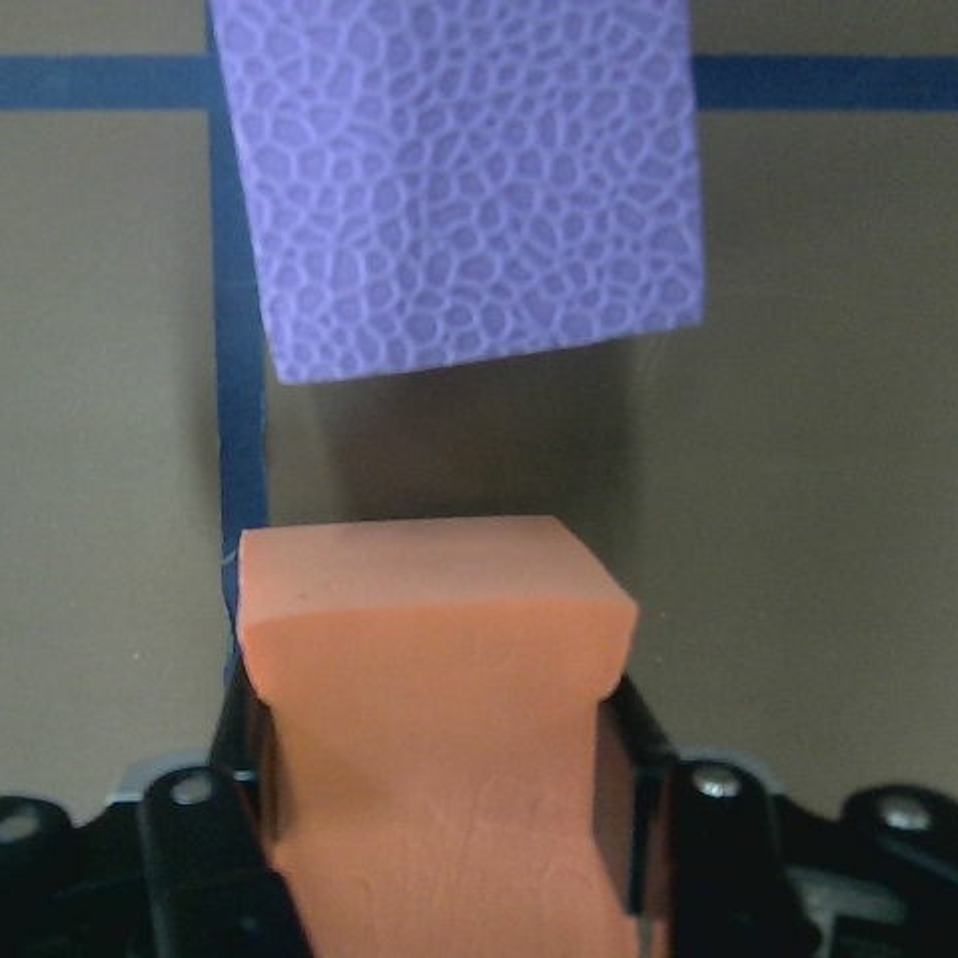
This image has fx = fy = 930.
In the wrist view, the vertical jog that puts the tool tip in line with the purple block at pixel (472, 170) is 8.4 centimetres up.
In the wrist view, the vertical jog that puts the tool tip in line with the orange block at pixel (436, 659) is 1.6 centimetres up.
The distance between the lens and the orange block at pixel (436, 659) is 13.7 centimetres.
